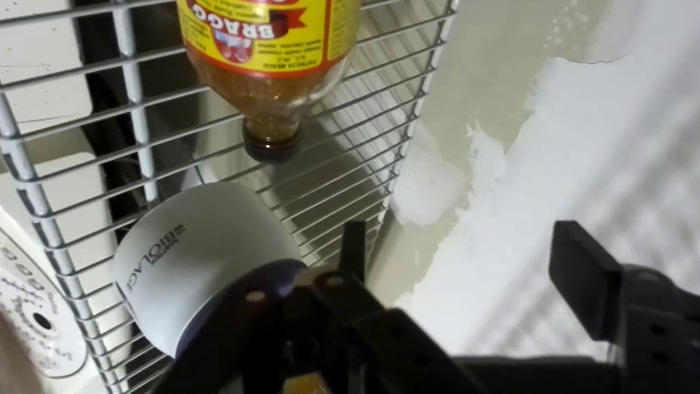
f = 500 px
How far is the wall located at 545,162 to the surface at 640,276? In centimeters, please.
~28.8 cm
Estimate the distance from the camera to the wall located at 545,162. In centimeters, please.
~39.2 cm
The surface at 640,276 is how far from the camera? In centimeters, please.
~12.2 cm
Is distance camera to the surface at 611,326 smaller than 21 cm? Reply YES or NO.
YES
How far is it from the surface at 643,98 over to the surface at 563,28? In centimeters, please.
~7.2 cm
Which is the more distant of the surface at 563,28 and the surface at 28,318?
the surface at 28,318
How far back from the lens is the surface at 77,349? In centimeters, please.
~64.5 cm
